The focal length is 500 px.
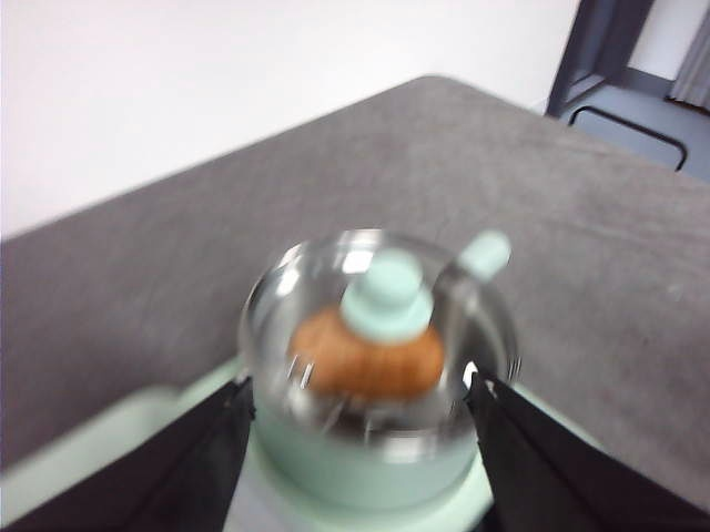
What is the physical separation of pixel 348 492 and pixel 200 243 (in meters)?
0.35

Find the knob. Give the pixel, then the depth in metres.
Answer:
(385, 293), 0.256 metres

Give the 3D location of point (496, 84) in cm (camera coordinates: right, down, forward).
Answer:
(30.0, -41.1, 114.1)

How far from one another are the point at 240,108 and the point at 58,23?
227mm

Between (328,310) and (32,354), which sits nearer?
(328,310)

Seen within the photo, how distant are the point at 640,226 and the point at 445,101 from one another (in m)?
0.37

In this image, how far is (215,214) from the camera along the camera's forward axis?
56.9 centimetres

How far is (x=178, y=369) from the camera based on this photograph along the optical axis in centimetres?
41.8

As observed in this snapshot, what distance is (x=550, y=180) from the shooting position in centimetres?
68.9

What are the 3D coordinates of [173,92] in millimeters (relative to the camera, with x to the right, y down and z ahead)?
(-212, -195, 566)

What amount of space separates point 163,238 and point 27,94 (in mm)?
175

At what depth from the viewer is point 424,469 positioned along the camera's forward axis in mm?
248

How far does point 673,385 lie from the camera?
0.46m

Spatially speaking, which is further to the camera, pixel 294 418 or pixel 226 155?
pixel 226 155

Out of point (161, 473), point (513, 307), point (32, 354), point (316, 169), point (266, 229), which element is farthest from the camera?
point (316, 169)

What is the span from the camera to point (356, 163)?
0.67 m

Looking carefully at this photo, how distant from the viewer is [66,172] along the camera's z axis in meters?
0.53

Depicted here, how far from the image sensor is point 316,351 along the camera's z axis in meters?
0.28

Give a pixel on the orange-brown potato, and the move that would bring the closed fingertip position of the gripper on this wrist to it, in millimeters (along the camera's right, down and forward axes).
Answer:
(366,355), offset (1, 18, 149)
